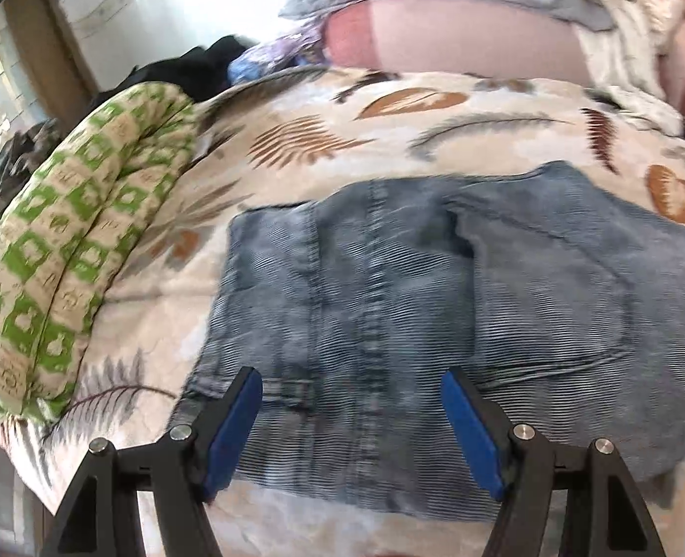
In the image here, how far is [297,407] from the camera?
0.123m

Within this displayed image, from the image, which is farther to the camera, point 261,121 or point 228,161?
point 261,121

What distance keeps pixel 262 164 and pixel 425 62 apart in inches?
14.55

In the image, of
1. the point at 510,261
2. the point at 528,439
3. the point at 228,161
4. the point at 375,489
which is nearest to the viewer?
the point at 528,439

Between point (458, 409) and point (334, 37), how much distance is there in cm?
63.3

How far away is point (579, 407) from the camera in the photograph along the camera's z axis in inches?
3.77

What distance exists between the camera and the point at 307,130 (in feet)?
1.197

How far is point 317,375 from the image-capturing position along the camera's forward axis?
13.3 centimetres

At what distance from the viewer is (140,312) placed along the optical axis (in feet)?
0.705

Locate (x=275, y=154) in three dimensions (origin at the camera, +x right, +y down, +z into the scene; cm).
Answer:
(-8.1, -14.9, 33.8)

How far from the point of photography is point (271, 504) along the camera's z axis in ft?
0.394

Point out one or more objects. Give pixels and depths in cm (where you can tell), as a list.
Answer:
- pink bolster (449,44): 40.2 cm
- rolled green-and-cream patterned quilt (53,273)
- leaf-print blanket (400,148): 29.7 cm
- pants (449,308): 12.8 cm
- bed (400,114): 35.1 cm
- cream blanket (499,148): 27.3 cm

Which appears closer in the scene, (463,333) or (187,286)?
(463,333)

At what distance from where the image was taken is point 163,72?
0.427 m

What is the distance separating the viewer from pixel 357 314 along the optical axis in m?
0.147

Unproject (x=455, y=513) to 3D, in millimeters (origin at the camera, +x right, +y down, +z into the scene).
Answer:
(42, 87, 82)

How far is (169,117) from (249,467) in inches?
17.63

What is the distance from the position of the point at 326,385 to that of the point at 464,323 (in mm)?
67
